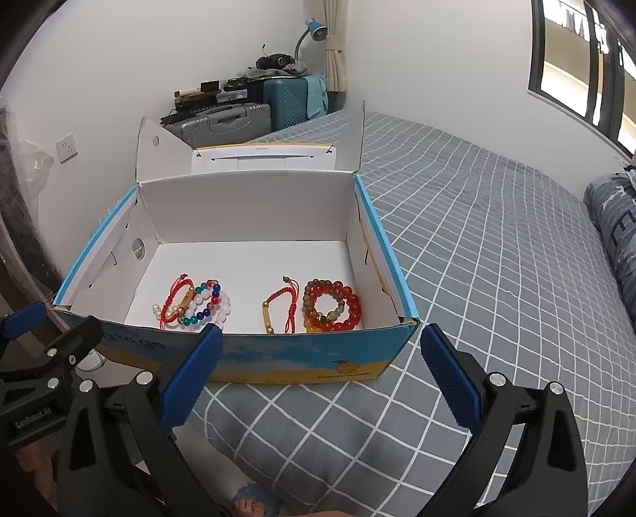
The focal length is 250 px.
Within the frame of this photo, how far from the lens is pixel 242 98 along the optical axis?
0.834 m

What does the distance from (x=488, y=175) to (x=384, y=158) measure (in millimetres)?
433

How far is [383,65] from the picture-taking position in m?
0.946

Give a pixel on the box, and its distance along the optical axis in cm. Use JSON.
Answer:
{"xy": [278, 358], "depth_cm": 17.0}

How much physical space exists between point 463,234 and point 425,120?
0.882m

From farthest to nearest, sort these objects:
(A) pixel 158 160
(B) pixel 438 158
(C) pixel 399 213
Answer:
(B) pixel 438 158
(C) pixel 399 213
(A) pixel 158 160

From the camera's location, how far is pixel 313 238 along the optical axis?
38.2 cm

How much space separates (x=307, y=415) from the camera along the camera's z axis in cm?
19.6

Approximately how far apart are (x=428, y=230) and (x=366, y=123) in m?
0.816

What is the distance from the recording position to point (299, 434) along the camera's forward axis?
0.594 ft

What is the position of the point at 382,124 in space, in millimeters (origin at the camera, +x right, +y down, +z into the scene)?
(276, -638, 1011)

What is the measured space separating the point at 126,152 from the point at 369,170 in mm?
950

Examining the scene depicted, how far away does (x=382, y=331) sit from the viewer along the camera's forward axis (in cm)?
15.3

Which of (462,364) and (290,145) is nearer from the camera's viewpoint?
(462,364)

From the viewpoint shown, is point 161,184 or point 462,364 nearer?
point 462,364

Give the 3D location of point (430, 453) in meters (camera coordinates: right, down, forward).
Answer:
(0.100, 0.184, 0.160)

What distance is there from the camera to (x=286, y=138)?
2.779ft

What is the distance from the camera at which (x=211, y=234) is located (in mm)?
358
